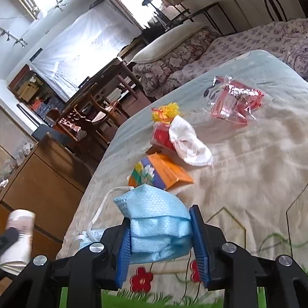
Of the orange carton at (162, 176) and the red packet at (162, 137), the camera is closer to the orange carton.
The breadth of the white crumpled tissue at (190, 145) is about 3 cm.
